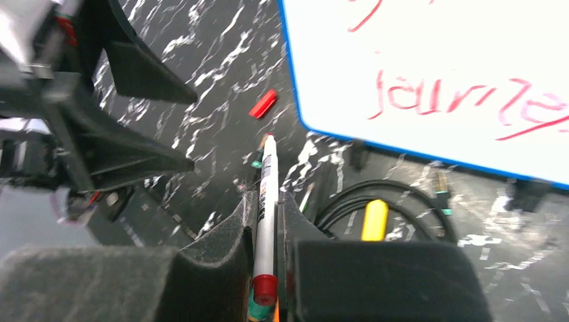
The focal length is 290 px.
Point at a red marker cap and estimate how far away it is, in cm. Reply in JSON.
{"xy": [267, 100], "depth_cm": 37.9}
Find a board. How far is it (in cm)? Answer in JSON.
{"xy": [429, 77], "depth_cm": 22.3}
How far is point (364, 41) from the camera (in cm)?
23.1
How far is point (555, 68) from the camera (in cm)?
17.9
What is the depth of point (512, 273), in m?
0.25
